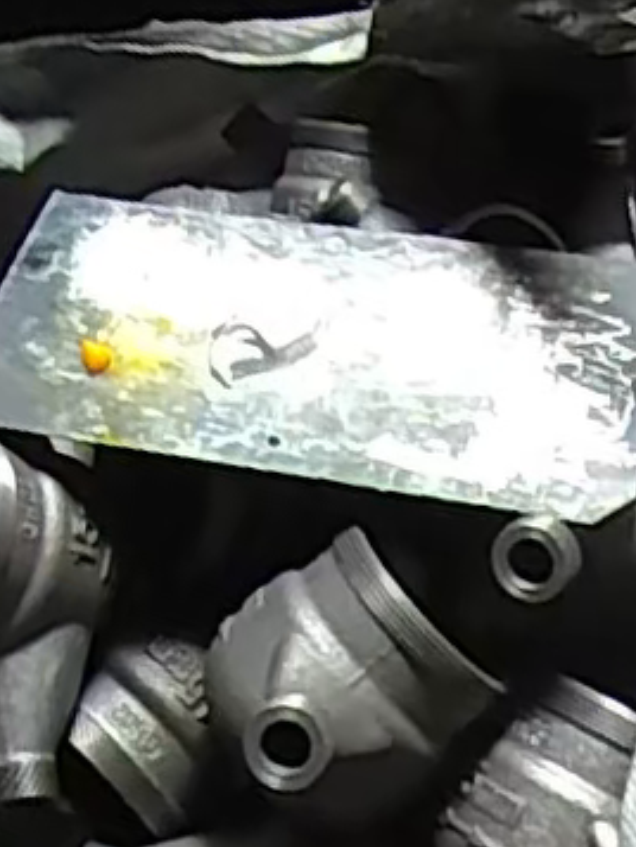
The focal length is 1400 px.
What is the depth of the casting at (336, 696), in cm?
45.8
